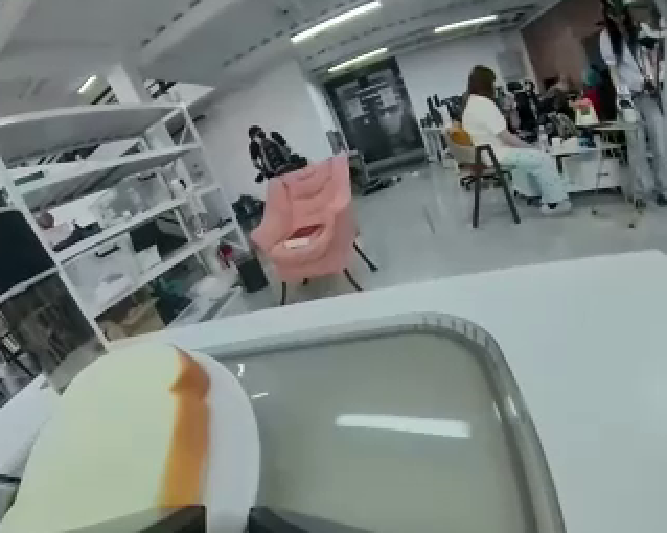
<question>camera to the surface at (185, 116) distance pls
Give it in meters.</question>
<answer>2.741 m.</answer>
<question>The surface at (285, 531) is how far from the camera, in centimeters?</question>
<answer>6.7 cm.</answer>
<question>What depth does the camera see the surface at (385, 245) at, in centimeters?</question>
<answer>294.1 cm.</answer>
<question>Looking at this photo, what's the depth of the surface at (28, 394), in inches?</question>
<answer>11.9 in.</answer>
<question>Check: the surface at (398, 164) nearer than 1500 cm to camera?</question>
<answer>Yes.</answer>
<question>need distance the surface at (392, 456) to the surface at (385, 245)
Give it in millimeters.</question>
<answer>2860 mm.</answer>
